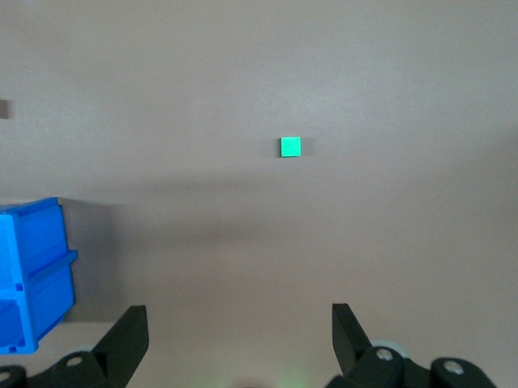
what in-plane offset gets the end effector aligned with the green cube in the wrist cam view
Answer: 69 mm to the right, then 104 mm up
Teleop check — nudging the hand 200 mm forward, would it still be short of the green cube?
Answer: Yes
